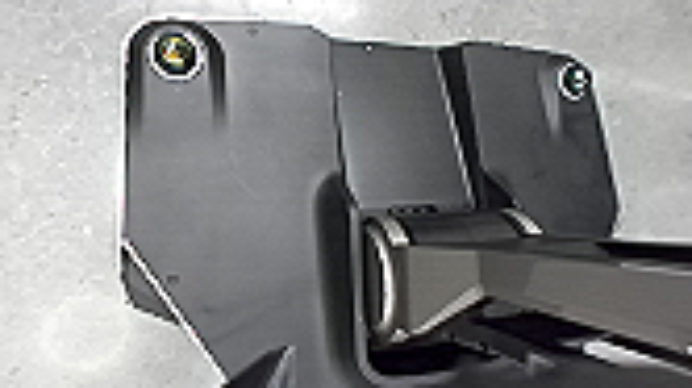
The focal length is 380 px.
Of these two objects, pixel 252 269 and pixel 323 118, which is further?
pixel 323 118

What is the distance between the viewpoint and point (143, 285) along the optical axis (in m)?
0.385

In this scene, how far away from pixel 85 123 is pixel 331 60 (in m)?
0.457

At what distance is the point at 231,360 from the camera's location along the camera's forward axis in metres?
0.367

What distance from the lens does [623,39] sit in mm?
991

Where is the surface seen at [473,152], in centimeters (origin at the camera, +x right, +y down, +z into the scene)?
(17.5, -5.7, 52.1)

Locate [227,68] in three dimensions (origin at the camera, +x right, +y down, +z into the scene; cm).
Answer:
(-13.4, -14.1, 42.7)

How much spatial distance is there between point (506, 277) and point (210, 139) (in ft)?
1.050

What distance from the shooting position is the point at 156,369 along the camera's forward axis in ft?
2.142

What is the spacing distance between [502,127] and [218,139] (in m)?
0.376

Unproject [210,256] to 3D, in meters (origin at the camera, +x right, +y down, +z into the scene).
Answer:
(-0.138, 0.064, 0.383)

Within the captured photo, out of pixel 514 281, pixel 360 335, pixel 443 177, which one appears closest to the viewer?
pixel 514 281

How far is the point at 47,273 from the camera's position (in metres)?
0.618

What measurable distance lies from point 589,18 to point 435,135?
74.7 centimetres

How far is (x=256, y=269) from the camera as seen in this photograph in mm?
390

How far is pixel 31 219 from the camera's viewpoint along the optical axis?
0.615 metres

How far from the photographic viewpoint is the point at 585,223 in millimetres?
539

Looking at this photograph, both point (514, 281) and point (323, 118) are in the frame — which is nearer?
point (514, 281)

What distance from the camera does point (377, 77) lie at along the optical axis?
53.7 cm

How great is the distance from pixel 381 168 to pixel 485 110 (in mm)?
173

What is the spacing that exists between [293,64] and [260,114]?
7.7cm

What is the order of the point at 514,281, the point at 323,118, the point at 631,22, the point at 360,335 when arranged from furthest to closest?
the point at 631,22, the point at 323,118, the point at 360,335, the point at 514,281

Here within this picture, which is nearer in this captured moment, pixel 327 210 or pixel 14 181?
pixel 327 210
